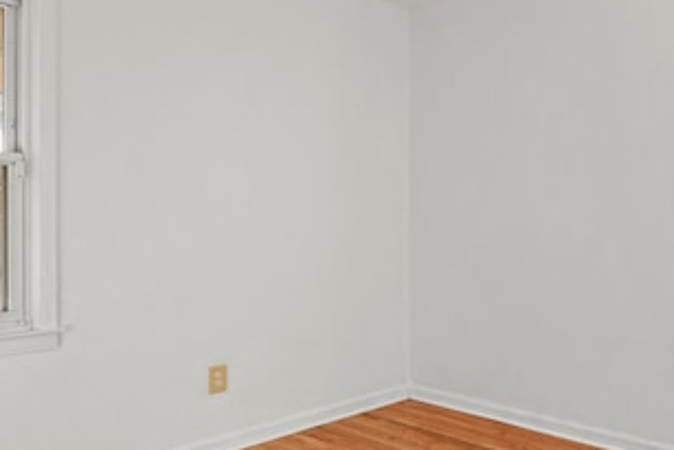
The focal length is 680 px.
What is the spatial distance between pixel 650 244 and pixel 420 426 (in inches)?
64.9

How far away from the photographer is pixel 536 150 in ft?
12.0

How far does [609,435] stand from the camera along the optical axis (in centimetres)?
330

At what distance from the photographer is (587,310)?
342cm

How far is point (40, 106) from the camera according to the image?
312cm

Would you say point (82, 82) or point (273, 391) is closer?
point (82, 82)

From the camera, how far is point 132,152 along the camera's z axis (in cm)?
338

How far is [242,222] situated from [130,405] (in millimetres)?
1018

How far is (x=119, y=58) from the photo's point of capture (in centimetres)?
333

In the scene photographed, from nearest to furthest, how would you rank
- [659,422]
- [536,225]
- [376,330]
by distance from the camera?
[659,422]
[536,225]
[376,330]

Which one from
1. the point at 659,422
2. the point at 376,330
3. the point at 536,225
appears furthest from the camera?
the point at 376,330

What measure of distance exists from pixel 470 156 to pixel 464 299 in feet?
2.86

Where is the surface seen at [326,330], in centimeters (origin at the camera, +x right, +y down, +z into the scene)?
(-4, 62, 408)

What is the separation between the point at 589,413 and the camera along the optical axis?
3406 mm

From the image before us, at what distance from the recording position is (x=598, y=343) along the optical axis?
337 cm

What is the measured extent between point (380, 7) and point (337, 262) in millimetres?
1634

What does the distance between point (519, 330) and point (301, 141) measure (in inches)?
64.6

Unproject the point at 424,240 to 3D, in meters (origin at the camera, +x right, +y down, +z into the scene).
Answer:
(0.58, 0.10, 4.37)

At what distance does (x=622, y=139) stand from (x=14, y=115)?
8.99ft

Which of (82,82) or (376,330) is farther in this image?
(376,330)

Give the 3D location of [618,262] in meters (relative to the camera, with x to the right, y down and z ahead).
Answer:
(1.43, 0.19, 3.28)

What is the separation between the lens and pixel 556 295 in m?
3.58
